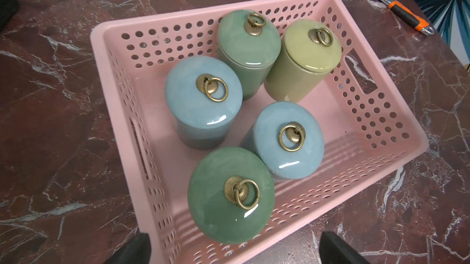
Teleop check — nudging the hand 0.1 m forward, would it still be short of the green canister at column 310, row 55? Return JSON. -> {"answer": true}
How far to the left or right of where the gripper is pointing is the green canister at column 310, row 55, in m? Return JSON. Positive means left. -> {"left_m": -0.093}
does the gripper need to shift left to line up with the pink basket at column 374, row 136
Return JSON. -> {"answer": false}
how far forward along the gripper's pointing direction is the pink basket at column 374, row 136 relative to the finger tips
Answer in m. Return JSON. -> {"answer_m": 0.189}
